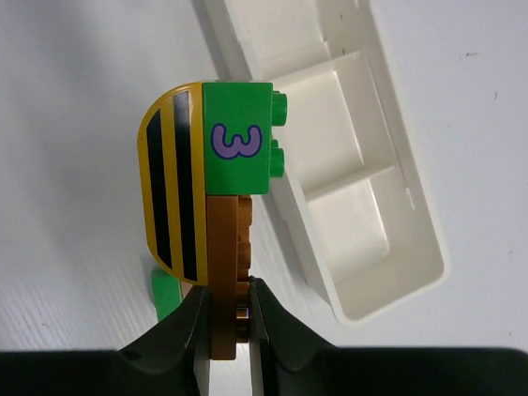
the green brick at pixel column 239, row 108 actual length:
3.1 centimeters
